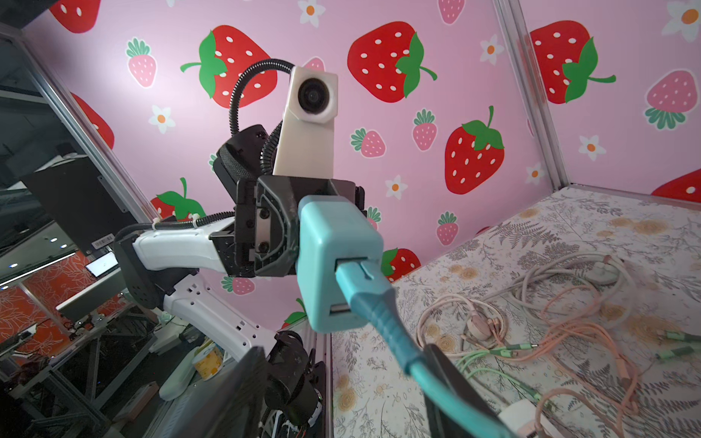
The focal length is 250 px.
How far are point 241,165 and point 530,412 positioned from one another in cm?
41.1

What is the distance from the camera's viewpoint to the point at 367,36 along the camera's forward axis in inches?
24.01

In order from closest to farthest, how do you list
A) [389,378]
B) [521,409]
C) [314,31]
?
1. [521,409]
2. [389,378]
3. [314,31]

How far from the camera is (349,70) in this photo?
2.052 feet

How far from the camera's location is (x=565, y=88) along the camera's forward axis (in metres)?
0.593

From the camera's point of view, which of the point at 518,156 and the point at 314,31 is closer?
the point at 314,31

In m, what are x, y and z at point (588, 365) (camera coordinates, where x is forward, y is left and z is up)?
(0.337, -0.307, -0.176)

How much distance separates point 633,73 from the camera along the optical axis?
1.532ft

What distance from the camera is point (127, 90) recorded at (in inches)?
23.35

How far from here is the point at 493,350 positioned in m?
0.386

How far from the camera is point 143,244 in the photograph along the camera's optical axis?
37.6cm

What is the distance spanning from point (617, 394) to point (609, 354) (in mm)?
50

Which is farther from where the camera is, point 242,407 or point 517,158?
point 517,158

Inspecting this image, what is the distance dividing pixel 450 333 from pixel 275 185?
450mm

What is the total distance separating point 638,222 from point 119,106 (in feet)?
3.691

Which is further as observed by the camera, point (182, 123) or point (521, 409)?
point (182, 123)

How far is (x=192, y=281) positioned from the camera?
432mm

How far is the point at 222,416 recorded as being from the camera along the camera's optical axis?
0.063 metres

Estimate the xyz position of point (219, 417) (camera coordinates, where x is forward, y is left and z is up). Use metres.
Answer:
(0.062, 0.032, -0.046)

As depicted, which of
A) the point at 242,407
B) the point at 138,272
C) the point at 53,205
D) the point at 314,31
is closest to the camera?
the point at 242,407

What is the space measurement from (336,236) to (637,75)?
2.253ft

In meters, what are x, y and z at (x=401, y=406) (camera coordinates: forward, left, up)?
(0.410, -0.081, -0.280)
